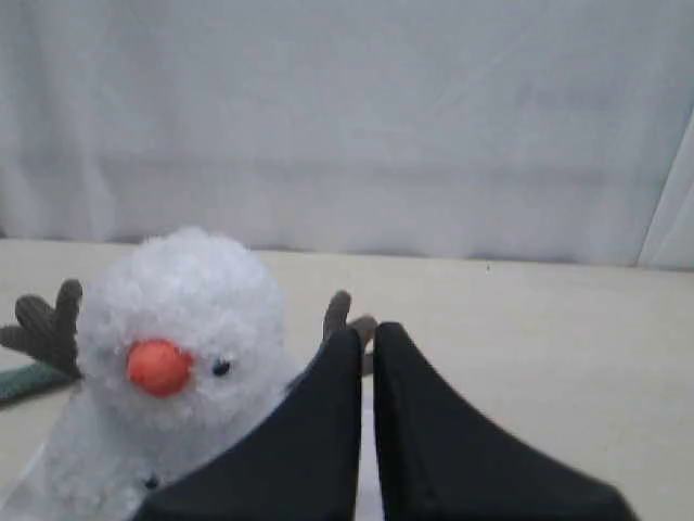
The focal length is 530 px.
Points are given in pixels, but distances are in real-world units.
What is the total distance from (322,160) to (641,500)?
1.569 ft

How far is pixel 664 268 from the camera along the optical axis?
730mm

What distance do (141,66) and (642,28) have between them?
578 millimetres

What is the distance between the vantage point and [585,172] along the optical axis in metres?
0.679

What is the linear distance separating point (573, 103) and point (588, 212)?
14.6 centimetres

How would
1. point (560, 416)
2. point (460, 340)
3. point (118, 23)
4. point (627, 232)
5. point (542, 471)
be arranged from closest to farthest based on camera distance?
1. point (542, 471)
2. point (560, 416)
3. point (460, 340)
4. point (118, 23)
5. point (627, 232)

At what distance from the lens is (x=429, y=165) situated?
678mm

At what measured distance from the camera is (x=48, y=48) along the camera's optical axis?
63.3 cm

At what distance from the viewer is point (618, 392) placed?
0.471 meters

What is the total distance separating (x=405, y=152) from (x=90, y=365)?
0.500m

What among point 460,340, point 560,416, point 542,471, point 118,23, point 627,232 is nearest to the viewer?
point 542,471

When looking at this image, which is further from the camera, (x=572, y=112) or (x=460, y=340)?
(x=572, y=112)

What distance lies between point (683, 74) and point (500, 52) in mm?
217

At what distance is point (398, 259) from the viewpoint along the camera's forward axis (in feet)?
2.312

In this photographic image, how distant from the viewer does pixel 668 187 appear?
0.688 meters

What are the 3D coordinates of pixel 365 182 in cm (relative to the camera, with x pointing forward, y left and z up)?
(69.0, -2.6, 7.2)

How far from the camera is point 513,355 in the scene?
51.4cm

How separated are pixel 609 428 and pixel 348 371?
1.359 ft

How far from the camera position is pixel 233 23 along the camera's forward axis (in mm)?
616

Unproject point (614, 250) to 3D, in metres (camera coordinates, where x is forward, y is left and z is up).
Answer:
(0.722, -0.360, -0.015)

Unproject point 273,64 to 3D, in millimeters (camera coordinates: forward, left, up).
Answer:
(633, 85, 205)

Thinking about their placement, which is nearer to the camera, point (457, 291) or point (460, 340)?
point (460, 340)
